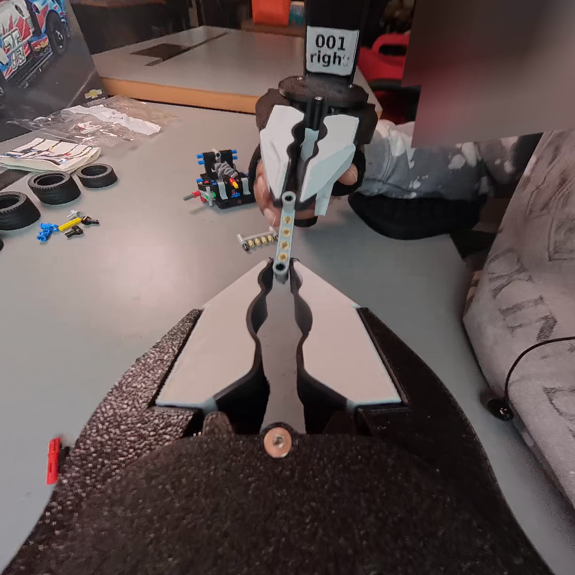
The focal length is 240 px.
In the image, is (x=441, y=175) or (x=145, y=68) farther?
(x=145, y=68)

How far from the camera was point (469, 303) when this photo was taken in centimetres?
24.2

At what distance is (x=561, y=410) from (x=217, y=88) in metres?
0.74

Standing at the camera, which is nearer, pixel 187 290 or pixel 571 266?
pixel 571 266

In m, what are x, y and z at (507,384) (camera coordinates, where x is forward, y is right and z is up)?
(0.175, 0.160, -0.070)

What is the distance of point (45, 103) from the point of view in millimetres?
420

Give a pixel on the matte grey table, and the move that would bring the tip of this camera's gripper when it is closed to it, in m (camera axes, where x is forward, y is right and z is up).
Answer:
[109,280], offset (0.079, -0.171, -0.007)

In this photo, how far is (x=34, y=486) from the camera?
13.6 cm

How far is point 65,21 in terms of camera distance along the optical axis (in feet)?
1.36

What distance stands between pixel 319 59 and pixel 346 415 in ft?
0.86

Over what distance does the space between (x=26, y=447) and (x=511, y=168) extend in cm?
48.4

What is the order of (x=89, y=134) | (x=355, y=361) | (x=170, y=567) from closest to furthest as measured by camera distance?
(x=170, y=567), (x=355, y=361), (x=89, y=134)

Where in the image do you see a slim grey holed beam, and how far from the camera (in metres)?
[285,234], 0.135 metres

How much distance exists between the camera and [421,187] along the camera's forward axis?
0.993 feet

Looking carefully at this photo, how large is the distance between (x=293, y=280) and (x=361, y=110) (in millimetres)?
155

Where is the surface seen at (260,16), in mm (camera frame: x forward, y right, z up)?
(1966, -218, 2210)

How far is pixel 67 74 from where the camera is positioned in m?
0.44

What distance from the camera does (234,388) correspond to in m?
0.07

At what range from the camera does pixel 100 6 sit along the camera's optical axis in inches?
74.61
